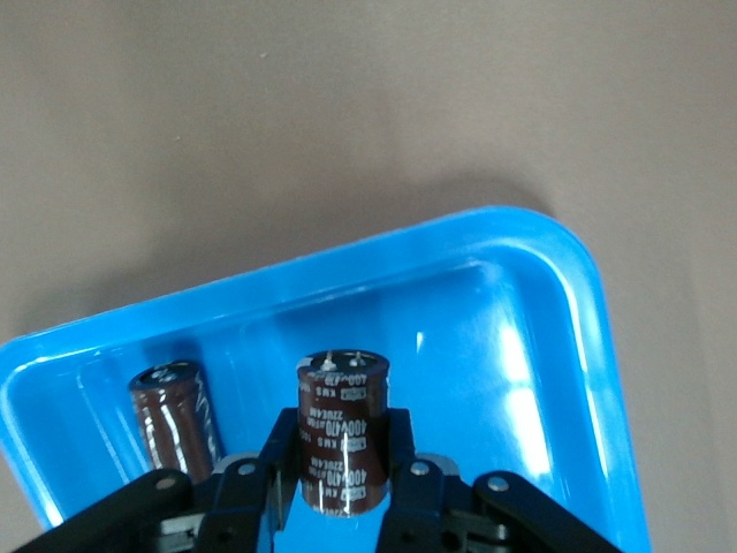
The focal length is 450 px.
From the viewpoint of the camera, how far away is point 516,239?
5.71 inches

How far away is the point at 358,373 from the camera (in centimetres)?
13.2

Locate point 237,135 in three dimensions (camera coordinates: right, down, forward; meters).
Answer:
(-0.055, -0.059, 0.181)

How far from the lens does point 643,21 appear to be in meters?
0.153

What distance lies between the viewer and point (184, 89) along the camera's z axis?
17.9cm

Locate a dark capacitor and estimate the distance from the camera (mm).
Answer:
[173,416], 192 mm

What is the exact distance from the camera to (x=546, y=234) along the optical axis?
0.143m

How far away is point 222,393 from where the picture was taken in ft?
0.691

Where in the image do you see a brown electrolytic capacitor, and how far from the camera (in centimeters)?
[343,432], 13.2 centimeters

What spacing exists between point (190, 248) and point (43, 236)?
0.238ft

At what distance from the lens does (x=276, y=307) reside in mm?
166

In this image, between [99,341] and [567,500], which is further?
[567,500]

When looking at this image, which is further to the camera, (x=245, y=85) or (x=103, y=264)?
(x=103, y=264)

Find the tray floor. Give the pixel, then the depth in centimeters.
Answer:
(495, 346), 18.7 centimeters

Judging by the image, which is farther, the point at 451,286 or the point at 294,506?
the point at 294,506

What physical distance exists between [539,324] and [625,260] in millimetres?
42

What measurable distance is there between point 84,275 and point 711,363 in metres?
0.276

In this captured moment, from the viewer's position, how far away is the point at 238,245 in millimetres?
193

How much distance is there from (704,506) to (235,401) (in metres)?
0.216

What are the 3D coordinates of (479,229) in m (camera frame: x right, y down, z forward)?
(0.035, -0.017, 0.146)
